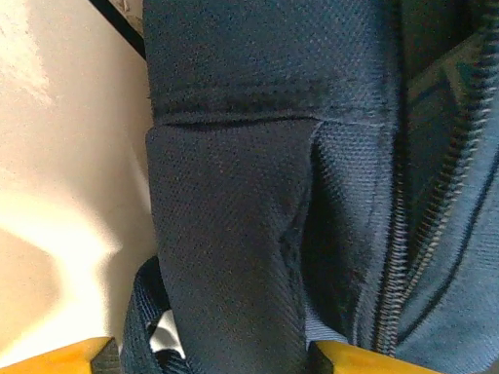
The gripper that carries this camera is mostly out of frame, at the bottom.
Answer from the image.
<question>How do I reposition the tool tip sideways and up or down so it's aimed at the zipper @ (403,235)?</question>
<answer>right: 3.8 cm; up: 3.5 cm</answer>
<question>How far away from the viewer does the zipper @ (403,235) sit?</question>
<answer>roughly 7.7 cm</answer>
